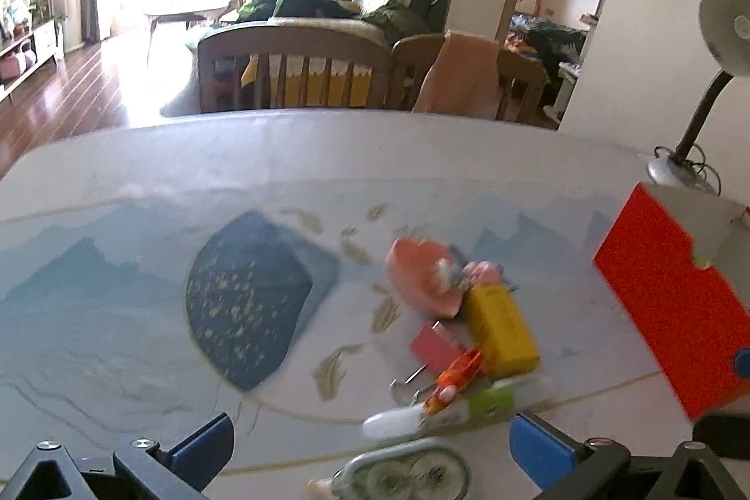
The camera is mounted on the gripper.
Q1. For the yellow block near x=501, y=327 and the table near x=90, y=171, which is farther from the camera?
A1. the table

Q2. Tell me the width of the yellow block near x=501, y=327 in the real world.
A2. 4.1 cm

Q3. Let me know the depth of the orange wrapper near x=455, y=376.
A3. 25.6 cm

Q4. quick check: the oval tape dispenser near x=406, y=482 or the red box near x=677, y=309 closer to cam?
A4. the oval tape dispenser

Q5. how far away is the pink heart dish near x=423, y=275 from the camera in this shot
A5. 32.1 cm

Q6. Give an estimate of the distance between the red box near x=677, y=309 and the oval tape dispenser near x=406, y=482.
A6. 28.3 cm

